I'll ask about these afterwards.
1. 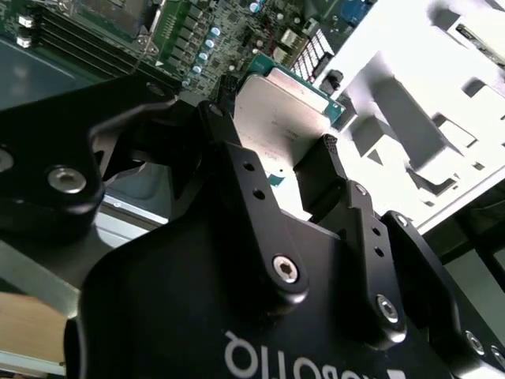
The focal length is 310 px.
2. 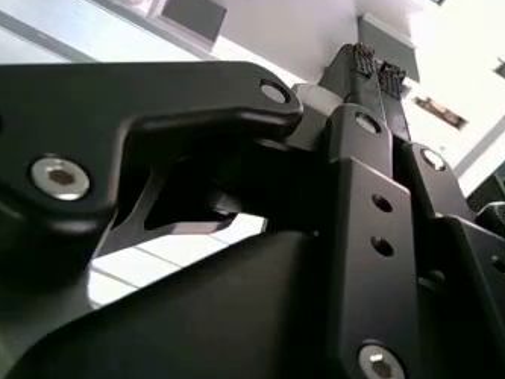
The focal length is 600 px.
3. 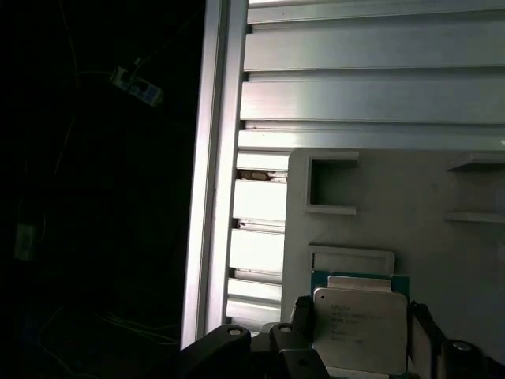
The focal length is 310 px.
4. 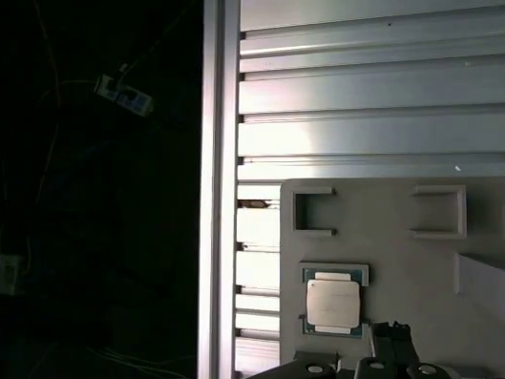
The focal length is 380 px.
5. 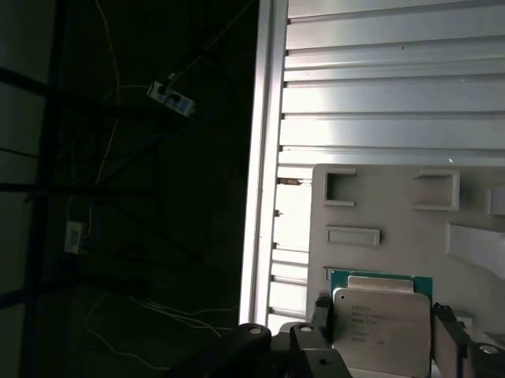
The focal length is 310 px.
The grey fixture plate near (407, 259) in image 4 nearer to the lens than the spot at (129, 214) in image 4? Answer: yes
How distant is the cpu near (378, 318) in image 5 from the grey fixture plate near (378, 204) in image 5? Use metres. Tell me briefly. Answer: Looks like 0.218 meters.
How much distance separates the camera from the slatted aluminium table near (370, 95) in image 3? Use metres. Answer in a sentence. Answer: It's roughly 0.228 meters from the lens.
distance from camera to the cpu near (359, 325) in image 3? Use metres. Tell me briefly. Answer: Approximately 0.145 meters.
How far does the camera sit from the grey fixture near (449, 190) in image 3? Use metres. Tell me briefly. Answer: Close to 0.208 meters.
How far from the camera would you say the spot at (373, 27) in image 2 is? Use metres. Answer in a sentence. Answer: The depth is 0.308 meters.
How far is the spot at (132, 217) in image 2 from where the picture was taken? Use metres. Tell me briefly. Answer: 0.110 meters from the camera.
